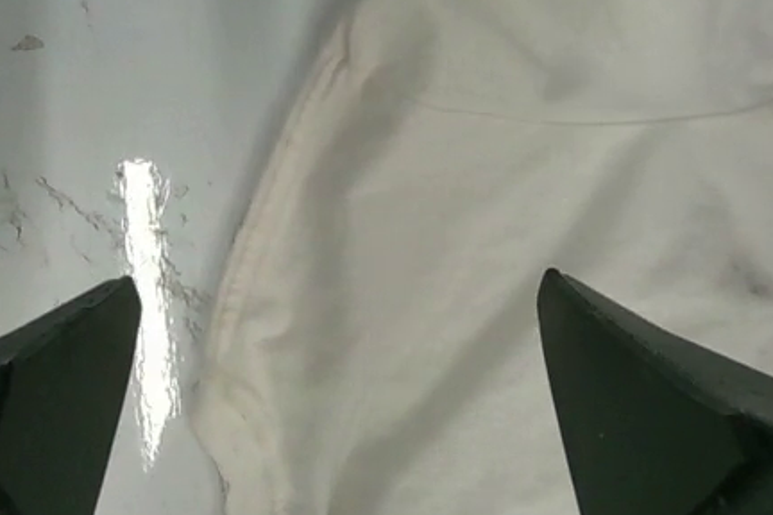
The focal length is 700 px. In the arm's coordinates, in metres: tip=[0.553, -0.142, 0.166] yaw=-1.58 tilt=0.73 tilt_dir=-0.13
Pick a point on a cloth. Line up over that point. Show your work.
Cloth: at (577, 83)
Where the gripper would land: (302, 190)
Error right in the picture: about 0.118 m
Error up in the picture: about 0.045 m
Picture right, in the arm's axes = (cos(yaw), sin(yaw)) = (cos(-1.58), sin(-1.58)) = (-0.009, -1.000)
Picture up, in the arm's axes = (-sin(yaw), cos(yaw)) = (1.000, -0.009)
Move = error right * picture right + error up * picture up = 0.118 * (-0.009, -1.000) + 0.045 * (1.000, -0.009) = (0.044, -0.118) m
Goal = tip + move = (0.553, -0.142) + (0.044, -0.118) = (0.597, -0.260) m
Length of the move = sqrt(0.044^2 + (-0.118)^2) = 0.126 m
Lined up before moving (within 0.02 m)? 0.126 >= 0.02, so no
